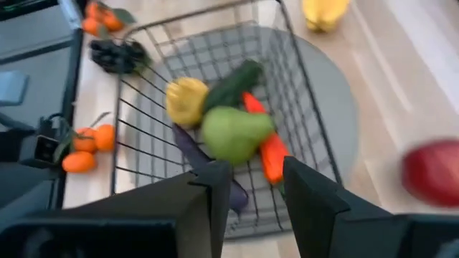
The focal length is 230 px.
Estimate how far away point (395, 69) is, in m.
0.36
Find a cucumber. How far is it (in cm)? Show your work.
Position in the image: (239, 82)
Edge pixels: (223, 79), (240, 98)
Size in the image = sqrt((240 - 223)^2 + (98 - 79)^2) = 25 px
Real size: about 4.0 cm
Distance from the camera = focal length * real size / size in the image = 230 * 4.0 / 25 = 36.8 cm
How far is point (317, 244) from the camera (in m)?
0.07
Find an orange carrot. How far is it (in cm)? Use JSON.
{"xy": [273, 149], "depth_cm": 30.5}
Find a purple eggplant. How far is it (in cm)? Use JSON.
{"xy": [198, 158], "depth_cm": 33.0}
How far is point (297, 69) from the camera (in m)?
0.39
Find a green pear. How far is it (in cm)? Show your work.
Position in the image: (237, 130)
Edge pixels: (202, 130), (262, 142)
Size in the image = sqrt((262 - 202)^2 + (142 - 130)^2) = 61 px
Real size: about 7.9 cm
Distance from the camera = focal length * real size / size in the image = 230 * 7.9 / 61 = 29.8 cm
